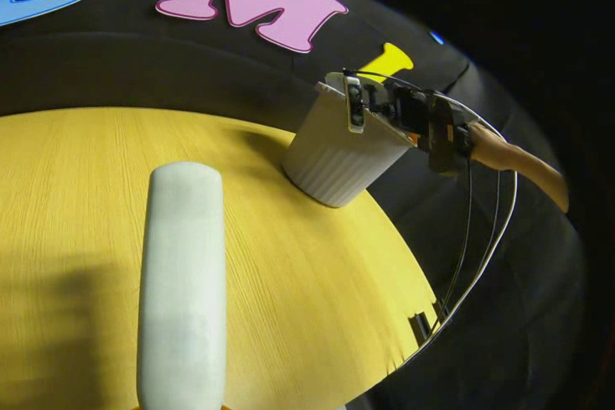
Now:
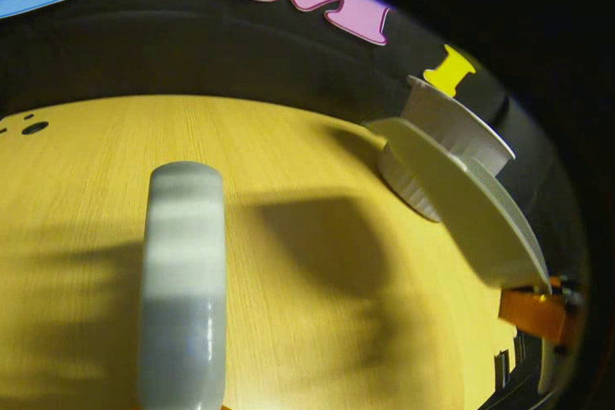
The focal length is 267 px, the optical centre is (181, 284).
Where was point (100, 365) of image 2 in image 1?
[56, 328]
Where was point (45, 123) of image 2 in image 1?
out of view
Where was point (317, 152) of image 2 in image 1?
[226, 153]
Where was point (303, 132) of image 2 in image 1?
[216, 136]
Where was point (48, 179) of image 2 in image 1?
out of view
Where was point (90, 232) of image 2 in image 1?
[38, 230]
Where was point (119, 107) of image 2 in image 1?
[56, 119]
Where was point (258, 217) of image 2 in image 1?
hidden
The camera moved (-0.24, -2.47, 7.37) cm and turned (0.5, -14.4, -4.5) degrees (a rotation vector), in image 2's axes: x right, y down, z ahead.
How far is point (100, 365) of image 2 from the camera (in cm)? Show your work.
Match in image 1: (56, 328)
Lens distortion: too large to triangulate
Estimated depth ≈ 18.0 cm
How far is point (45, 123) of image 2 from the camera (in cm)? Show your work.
Match in image 1: out of view, so can't triangulate
Estimated depth ≈ 36.2 cm
